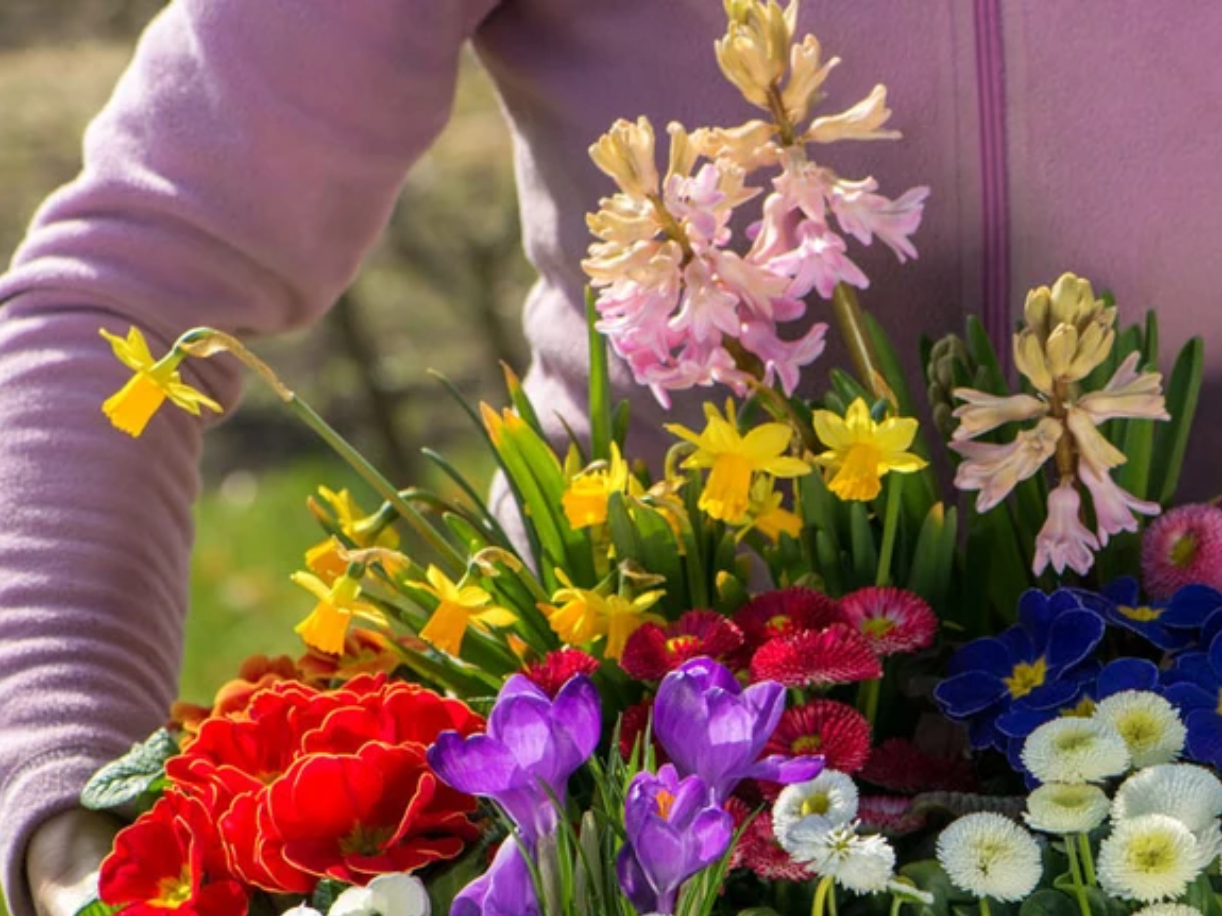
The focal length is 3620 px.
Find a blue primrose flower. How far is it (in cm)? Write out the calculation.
Position in the image: (1025, 668)
Endpoints: (953, 719), (1095, 611)
Size in the image = √((1095 - 953)² + (719 - 611)²) = 178 px
Physical size ≈ 5.8 cm
Distance = focal length × physical size / size in the image = 3620 × 5.8 / 178 = 118.0 cm
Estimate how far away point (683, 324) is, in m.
1.11
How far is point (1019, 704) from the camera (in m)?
1.15
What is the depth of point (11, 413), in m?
1.22
